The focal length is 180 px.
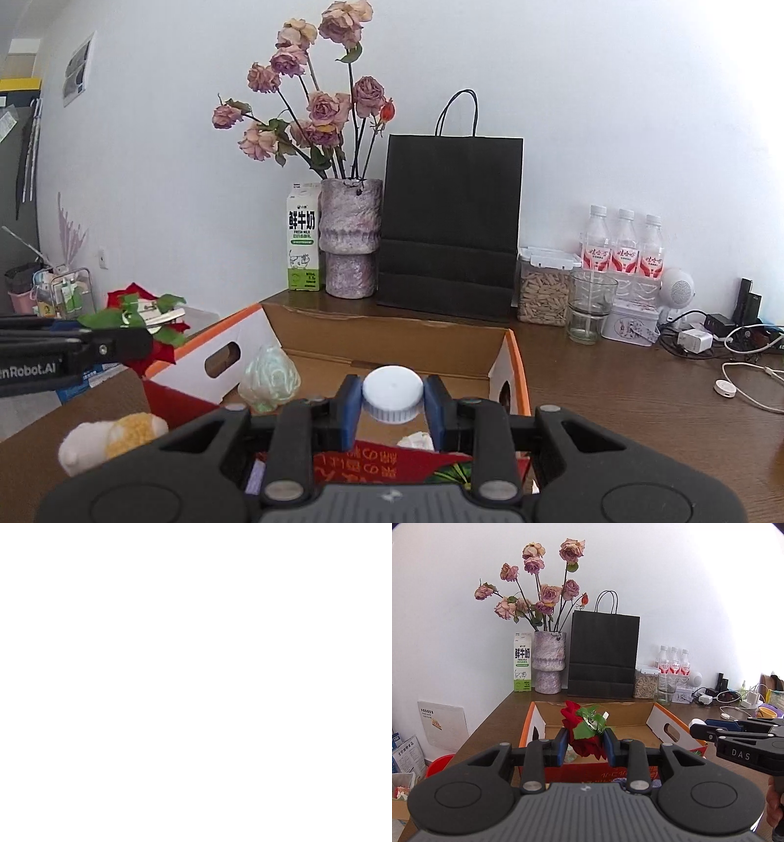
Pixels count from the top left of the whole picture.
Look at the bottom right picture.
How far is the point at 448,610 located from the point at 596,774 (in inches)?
39.36

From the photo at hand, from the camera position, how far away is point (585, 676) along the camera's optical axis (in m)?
0.696

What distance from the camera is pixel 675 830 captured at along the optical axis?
3.5 centimetres

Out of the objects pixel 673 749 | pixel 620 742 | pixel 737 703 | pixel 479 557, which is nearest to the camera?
pixel 673 749

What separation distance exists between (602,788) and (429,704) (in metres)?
1.229

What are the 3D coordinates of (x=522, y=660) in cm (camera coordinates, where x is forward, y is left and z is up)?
(68.5, 24.8, 10.5)

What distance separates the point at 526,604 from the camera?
24.60 inches

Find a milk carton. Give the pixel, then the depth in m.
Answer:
[522, 662], 0.687 m

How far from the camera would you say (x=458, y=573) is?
630 mm

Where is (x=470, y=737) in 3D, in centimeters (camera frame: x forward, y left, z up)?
(36.6, 27.8, -12.1)

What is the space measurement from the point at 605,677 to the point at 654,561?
610 mm

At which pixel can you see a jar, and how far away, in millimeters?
[644, 683], 719 millimeters

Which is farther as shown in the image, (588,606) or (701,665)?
(701,665)

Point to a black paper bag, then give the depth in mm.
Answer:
[604, 656], 682 mm

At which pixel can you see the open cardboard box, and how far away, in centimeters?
[631,724], 49.7 centimeters

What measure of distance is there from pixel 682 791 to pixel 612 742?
0.220 ft

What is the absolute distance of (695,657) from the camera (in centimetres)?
80.9

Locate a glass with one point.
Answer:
(666, 690)

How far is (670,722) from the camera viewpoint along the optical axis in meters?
0.406

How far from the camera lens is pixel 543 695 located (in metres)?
0.701

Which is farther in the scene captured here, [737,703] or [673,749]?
[737,703]

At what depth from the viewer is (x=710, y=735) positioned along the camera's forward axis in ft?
0.588
